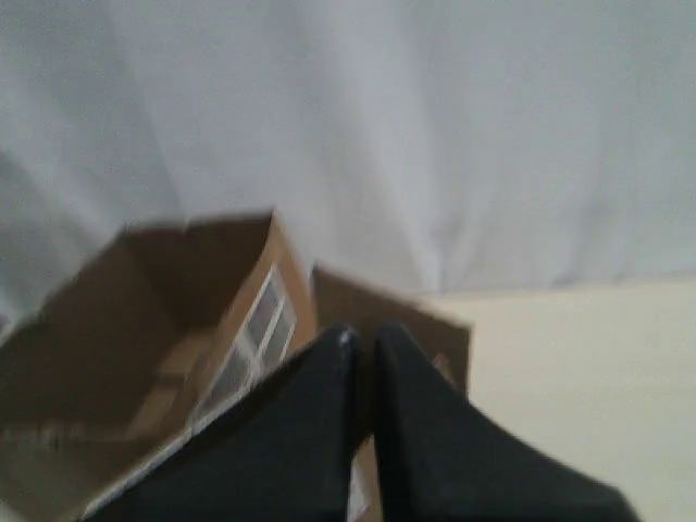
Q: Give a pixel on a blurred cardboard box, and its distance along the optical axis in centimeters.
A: (164, 337), 68 cm
